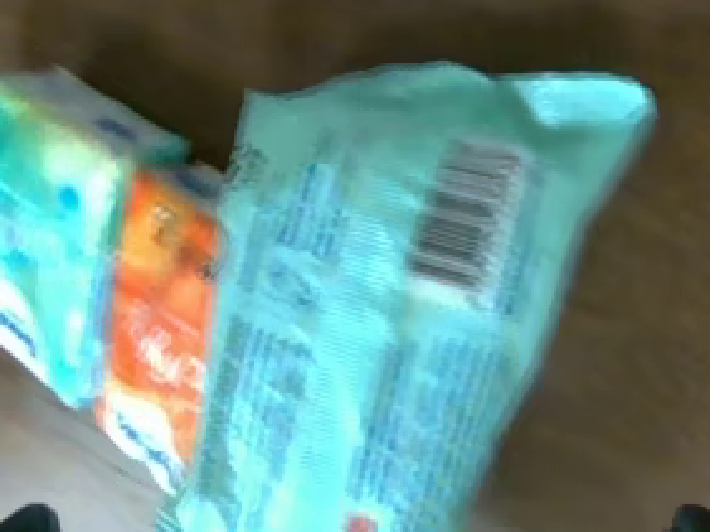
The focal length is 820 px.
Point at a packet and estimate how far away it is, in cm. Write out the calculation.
Location: (421, 175)
Edges: (223, 273), (531, 377)
Span in the image = sqrt((531 - 223)^2 + (377 - 273)^2) = 325 px
Actual span: about 5.9 cm
Depth = focal length * actual span / span in the image = 820 * 5.9 / 325 = 14.9 cm
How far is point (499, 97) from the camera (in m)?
0.14
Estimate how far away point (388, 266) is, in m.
0.14
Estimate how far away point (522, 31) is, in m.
0.16
